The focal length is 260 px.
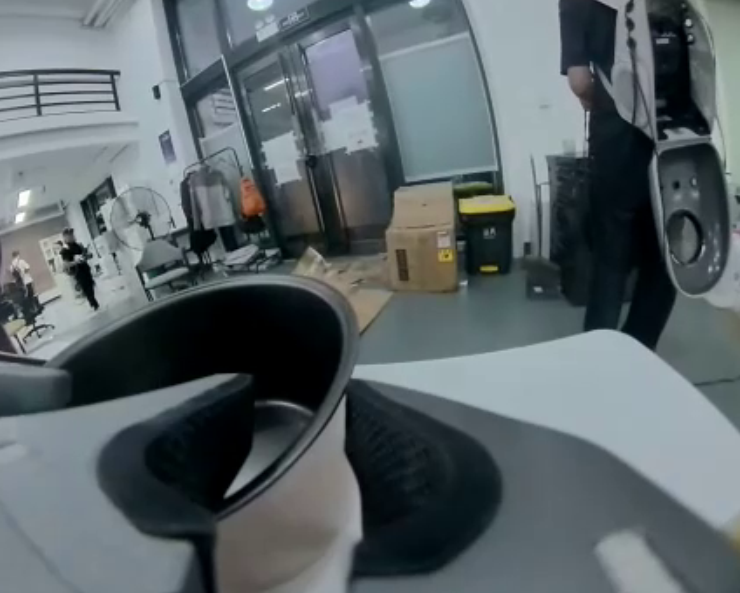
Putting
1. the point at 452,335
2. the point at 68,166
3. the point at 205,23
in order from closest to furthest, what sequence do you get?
the point at 452,335
the point at 205,23
the point at 68,166

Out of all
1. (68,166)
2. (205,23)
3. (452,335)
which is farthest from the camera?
(68,166)

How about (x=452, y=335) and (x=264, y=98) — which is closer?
(x=452, y=335)

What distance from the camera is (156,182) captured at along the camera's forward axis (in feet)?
9.119

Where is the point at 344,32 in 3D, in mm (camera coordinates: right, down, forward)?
(-77, -2466, 1765)

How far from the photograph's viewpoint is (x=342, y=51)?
187.7 centimetres

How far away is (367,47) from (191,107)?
250.3 cm

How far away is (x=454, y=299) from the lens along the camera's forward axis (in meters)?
1.864

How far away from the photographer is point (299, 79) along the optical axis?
81.57 inches

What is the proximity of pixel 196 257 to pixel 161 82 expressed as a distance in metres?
2.529

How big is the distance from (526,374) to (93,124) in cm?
457.9

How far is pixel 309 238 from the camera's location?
3.011 meters

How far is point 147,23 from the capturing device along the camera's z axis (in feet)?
4.980

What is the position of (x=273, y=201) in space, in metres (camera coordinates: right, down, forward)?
(-1.145, -1.147, 2.886)

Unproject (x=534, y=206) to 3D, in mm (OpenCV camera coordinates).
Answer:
(1342, -654, 1962)

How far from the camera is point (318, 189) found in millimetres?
2670

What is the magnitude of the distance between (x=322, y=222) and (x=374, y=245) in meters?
0.640

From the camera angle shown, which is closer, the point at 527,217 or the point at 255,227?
the point at 527,217

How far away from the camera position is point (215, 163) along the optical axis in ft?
8.193

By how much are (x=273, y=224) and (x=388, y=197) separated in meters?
1.462

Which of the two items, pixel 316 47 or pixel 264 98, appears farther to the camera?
pixel 264 98

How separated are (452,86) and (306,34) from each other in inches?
60.95

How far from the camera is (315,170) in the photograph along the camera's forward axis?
8.402 ft
